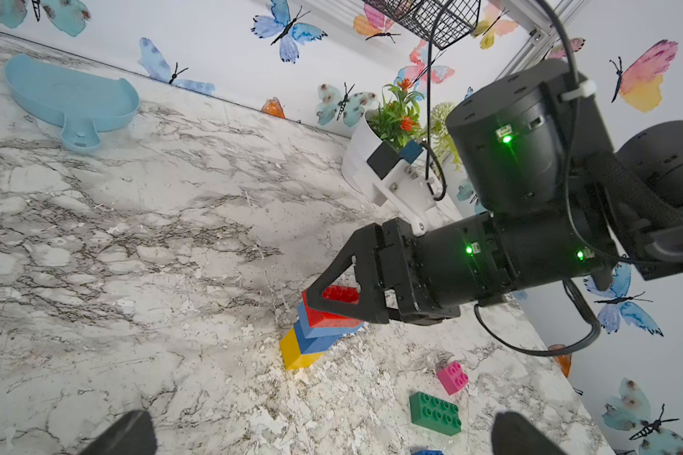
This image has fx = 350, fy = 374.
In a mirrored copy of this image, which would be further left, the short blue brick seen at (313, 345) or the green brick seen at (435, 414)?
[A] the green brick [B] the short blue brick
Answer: A
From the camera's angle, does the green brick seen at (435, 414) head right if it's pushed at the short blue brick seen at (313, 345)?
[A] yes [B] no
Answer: B
